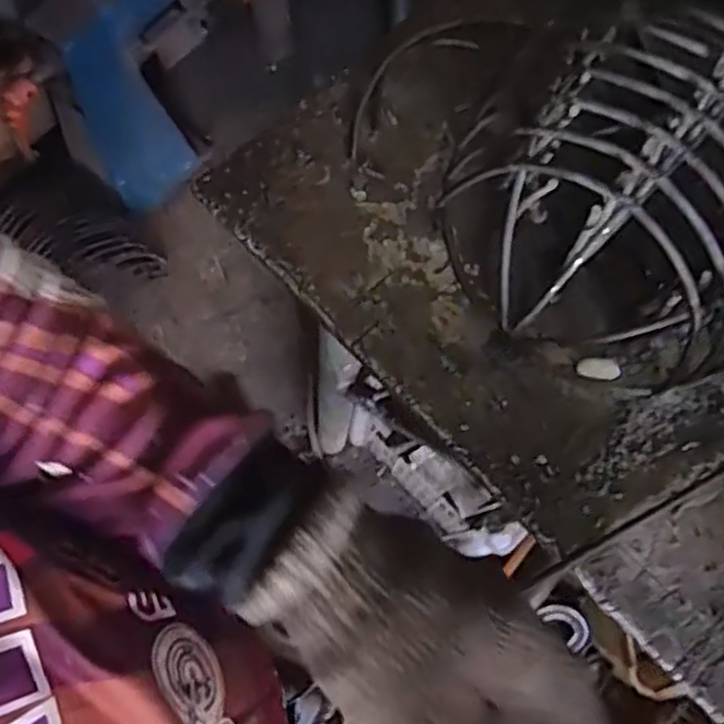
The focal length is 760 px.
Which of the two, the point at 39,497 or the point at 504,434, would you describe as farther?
the point at 504,434

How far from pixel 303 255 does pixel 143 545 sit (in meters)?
0.211

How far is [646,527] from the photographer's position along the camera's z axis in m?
0.433

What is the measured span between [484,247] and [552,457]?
0.442ft

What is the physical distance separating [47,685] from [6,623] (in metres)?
0.025

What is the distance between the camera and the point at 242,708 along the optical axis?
327 millimetres

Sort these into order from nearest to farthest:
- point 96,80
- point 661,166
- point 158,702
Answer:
point 158,702, point 661,166, point 96,80

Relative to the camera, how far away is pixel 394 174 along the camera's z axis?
48.0 cm

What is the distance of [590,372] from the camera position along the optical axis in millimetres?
450

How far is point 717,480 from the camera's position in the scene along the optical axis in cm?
44.3

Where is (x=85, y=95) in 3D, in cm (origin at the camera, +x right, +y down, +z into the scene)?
(-42.7, -41.3, 115.9)

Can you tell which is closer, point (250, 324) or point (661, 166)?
point (661, 166)

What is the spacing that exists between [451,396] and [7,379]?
0.799ft

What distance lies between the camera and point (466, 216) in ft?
1.553

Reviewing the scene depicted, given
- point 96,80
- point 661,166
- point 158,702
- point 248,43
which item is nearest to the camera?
point 158,702

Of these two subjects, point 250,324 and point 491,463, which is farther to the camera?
point 250,324

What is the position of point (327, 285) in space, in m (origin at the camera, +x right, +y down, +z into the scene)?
(-0.021, -0.047, 0.463)

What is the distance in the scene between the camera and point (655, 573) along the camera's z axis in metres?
0.426

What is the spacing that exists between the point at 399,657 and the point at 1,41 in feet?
4.142

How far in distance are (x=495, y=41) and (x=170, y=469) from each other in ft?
1.210

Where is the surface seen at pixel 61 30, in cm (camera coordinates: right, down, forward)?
(-43.2, -47.8, 107.5)

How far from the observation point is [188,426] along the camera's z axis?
28.9 cm

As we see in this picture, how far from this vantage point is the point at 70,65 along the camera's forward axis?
1.087 m
